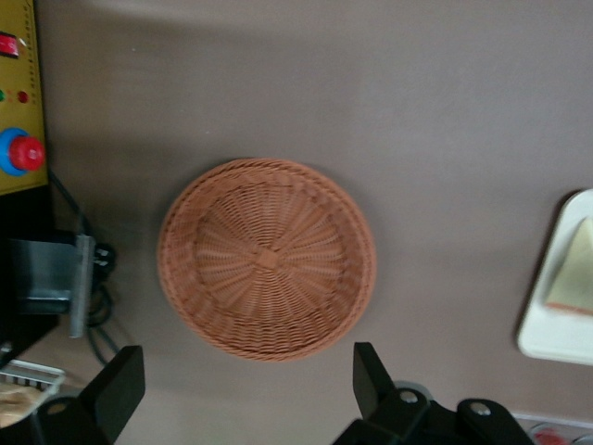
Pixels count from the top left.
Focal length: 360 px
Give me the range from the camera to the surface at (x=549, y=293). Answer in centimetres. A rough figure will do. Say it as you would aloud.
fifty-four centimetres
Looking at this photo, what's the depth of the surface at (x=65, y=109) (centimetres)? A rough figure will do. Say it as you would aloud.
fifty centimetres
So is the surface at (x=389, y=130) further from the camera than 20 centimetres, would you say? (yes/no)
yes
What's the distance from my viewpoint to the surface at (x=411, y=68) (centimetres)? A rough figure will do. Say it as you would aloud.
forty-six centimetres
